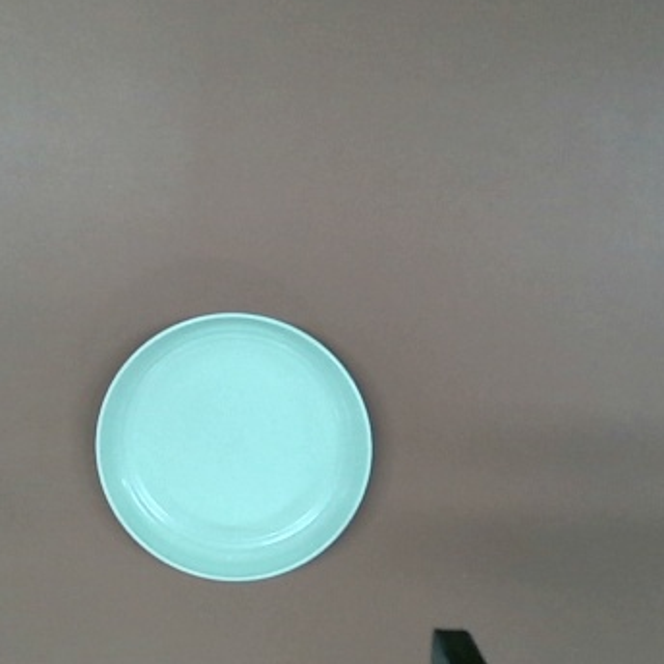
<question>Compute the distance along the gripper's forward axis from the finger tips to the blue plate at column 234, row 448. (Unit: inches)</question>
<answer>About 15.4 in along the axis.</answer>
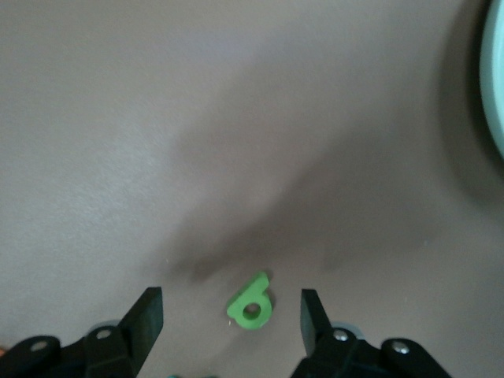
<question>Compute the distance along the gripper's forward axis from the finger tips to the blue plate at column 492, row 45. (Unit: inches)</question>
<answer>About 0.4 in along the axis.</answer>
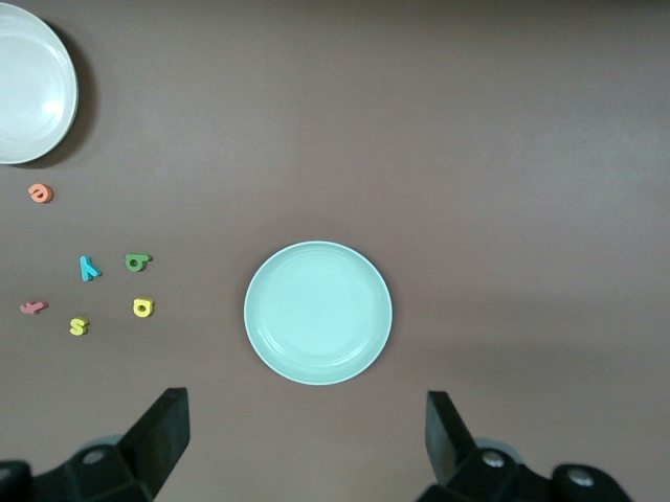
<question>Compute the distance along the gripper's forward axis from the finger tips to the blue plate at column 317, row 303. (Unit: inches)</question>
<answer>About 15.5 in along the axis.</answer>
